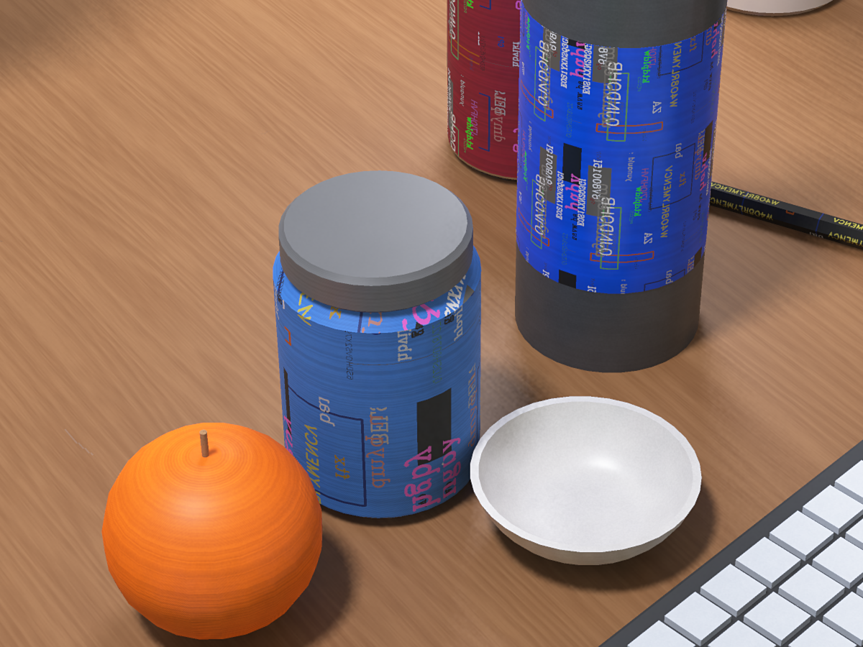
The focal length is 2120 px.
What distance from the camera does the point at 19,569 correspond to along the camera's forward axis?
764 mm

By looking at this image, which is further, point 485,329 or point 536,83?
point 485,329

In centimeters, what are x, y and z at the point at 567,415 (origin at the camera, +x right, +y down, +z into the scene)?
(5.1, 3.5, 79.8)

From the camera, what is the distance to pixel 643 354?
0.84 m

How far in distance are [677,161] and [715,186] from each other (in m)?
0.14

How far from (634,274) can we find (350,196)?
12.9 centimetres

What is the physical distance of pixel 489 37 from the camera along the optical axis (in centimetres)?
90.8

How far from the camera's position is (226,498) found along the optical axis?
2.285 feet

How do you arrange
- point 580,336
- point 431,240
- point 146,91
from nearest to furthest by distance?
point 431,240
point 580,336
point 146,91

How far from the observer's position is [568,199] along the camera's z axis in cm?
80.2

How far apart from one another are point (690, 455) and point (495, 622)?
96 millimetres

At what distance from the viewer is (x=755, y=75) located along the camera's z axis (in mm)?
1022

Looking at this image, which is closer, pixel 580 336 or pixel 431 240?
pixel 431 240

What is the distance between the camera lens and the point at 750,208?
0.92 m

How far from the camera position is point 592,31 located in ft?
2.47

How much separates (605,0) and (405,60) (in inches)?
11.89

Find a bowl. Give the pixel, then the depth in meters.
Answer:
(585,479), 0.793 meters

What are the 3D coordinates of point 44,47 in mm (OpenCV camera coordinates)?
(-191, -137, 1049)
